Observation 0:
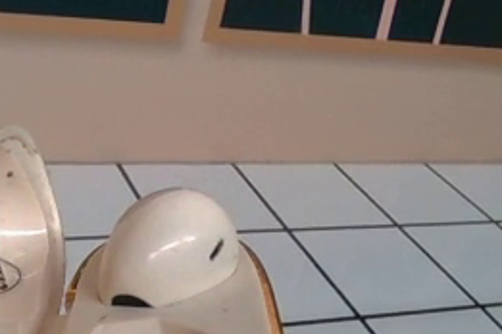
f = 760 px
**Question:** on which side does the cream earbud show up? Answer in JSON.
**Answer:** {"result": "left"}

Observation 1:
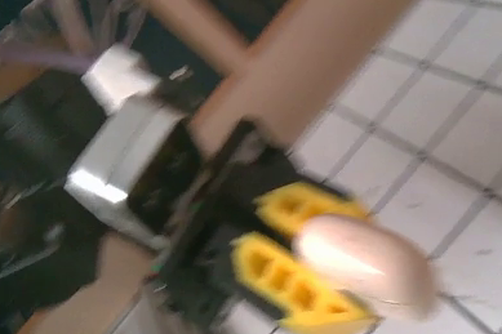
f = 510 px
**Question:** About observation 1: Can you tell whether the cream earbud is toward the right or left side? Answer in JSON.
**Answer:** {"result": "right"}

